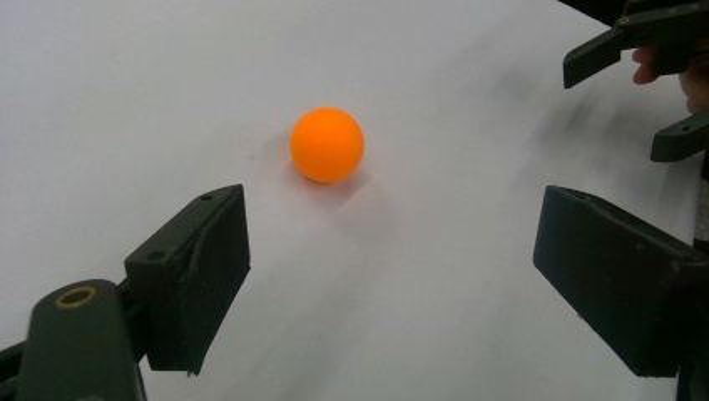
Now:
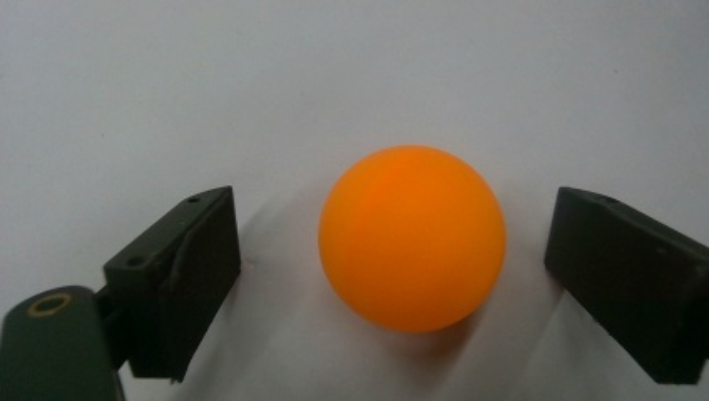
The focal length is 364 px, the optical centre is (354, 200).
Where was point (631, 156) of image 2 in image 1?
[436, 144]
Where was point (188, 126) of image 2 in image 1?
[221, 97]
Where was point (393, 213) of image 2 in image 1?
[322, 127]
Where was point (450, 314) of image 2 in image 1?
[339, 171]
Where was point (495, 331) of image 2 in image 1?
[361, 199]
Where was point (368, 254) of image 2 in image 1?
[311, 142]
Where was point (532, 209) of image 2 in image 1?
[387, 158]
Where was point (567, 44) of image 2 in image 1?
[420, 94]
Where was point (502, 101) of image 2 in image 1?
[383, 112]
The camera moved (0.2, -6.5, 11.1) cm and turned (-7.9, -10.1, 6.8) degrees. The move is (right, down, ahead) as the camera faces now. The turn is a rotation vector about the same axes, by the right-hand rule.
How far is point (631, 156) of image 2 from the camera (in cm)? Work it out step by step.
In image 1: (436, 144)
Lens distortion: small
Corrected for the turn = (436, 144) rotated by (7.9, 10.1, -6.8) degrees = (500, 72)
Parallax in x = 500 - 631 = -131 px
Pixels from centre = 500 - 354 = 146 px
Depth = (focal length * move right - pixels from centre * move ahead) / parallax = (364 * 0.2 - 146 * 11.1) / (-131) = (72.8 - 1620.6) / (-131) = -1547.8 / (-131) = 11.8 cm
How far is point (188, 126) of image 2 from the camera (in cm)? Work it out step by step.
In image 1: (221, 97)
Lens distortion: small
Corrected for the turn = (221, 97) rotated by (7.9, 10.1, -6.8) degrees = (272, 60)
Parallax in x = 272 - 188 = 84 px
Pixels from centre = 272 - 354 = -82 px
Depth = (focal length * move right - pixels from centre * move ahead) / parallax = (364 * 0.2 - (-82) * 11.1) / 84 = (72.8 - (-910.2)) / 84 = 983 / 84 = 11.7 cm
